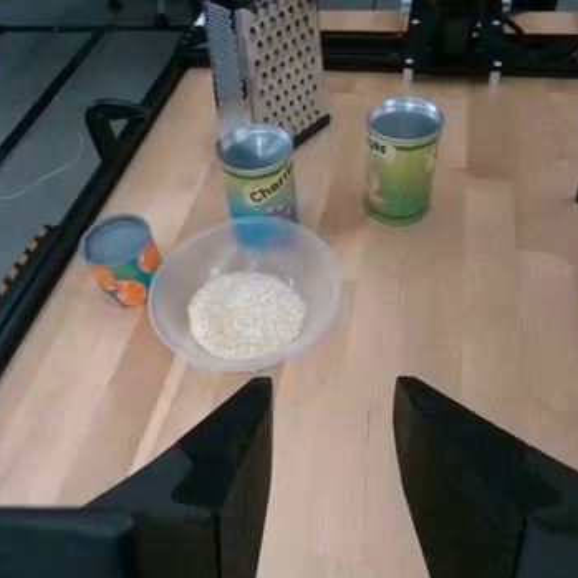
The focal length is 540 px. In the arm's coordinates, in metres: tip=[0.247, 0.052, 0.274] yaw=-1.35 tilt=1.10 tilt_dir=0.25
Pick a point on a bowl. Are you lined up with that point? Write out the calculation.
Bowl: at (267, 245)
Spot straight below the gripper: below the picture
Gap right in the picture: about -0.040 m
Gap up in the picture: about 0.309 m
Picture right, in the arm's axes = (cos(yaw), sin(yaw)) = (cos(-1.35), sin(-1.35)) = (0.219, -0.976)
Picture up, in the arm's axes = (-sin(yaw), cos(yaw)) = (0.976, 0.219)
Move = gap right * picture right + gap up * picture up = -0.040 * (0.219, -0.976) + 0.309 * (0.976, 0.219) = (0.293, 0.107) m
Target = tip + move = (0.247, 0.052) + (0.293, 0.107) = (0.540, 0.159) m
Distance to move = sqrt(0.293^2 + 0.107^2) = 0.312 m
Lined up (within 0.02 m)? 0.312 >= 0.02, so no
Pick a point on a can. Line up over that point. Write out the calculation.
Can: at (406, 118)
Spot straight below the gripper: below the picture
Gap right in the picture: about 0.092 m
Gap up in the picture: about 0.392 m
Picture right, in the arm's axes = (cos(yaw), sin(yaw)) = (cos(-1.35), sin(-1.35)) = (0.219, -0.976)
Picture up, in the arm's axes = (-sin(yaw), cos(yaw)) = (0.976, 0.219)
Move = gap right * picture right + gap up * picture up = 0.092 * (0.219, -0.976) + 0.392 * (0.976, 0.219) = (0.403, -0.004) m
Target = tip + move = (0.247, 0.052) + (0.403, -0.004) = (0.650, 0.048) m
Distance to move = sqrt(0.403^2 + (-0.004)^2) = 0.403 m
Lined up already (within 0.02 m)? 0.403 >= 0.02, so no
